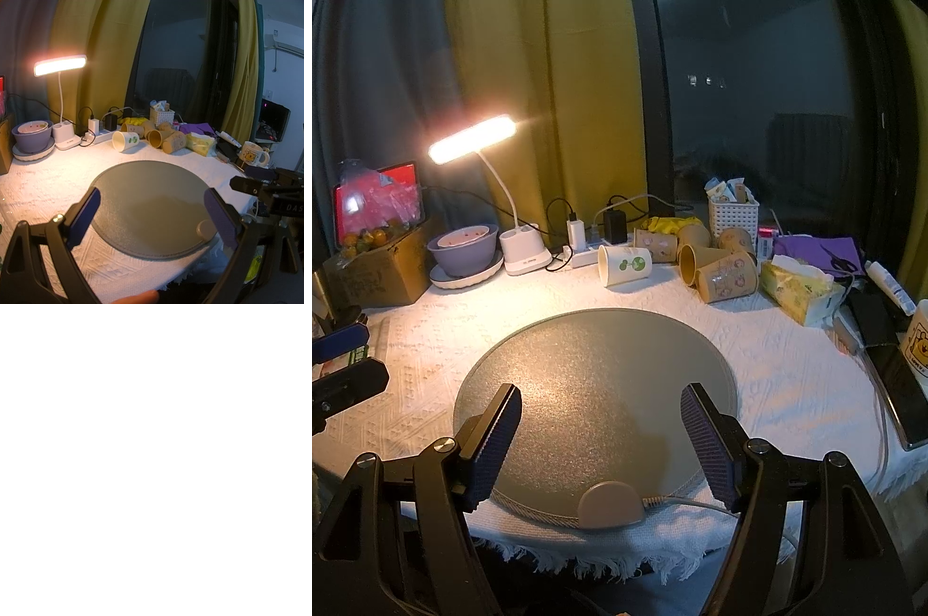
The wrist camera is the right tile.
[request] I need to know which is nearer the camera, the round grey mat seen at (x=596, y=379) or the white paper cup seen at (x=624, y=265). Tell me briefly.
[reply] The round grey mat, I think.
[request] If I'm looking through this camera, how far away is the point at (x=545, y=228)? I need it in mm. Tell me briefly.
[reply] Roughly 616mm from the viewpoint.
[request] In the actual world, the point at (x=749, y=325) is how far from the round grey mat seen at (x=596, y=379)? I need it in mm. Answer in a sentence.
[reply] My estimate is 225mm.
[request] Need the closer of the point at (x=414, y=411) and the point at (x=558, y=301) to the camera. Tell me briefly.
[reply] The point at (x=414, y=411), it seems.
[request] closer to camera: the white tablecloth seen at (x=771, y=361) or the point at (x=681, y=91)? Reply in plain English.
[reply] The white tablecloth seen at (x=771, y=361), by the look of it.
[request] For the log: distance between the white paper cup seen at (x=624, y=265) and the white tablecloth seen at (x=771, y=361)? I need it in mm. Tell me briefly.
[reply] Best guess: 276mm.
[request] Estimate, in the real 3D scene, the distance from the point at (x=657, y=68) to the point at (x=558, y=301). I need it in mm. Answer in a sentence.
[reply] The distance is about 556mm.
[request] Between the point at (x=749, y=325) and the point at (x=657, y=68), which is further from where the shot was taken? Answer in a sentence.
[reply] The point at (x=657, y=68) lies farther out.
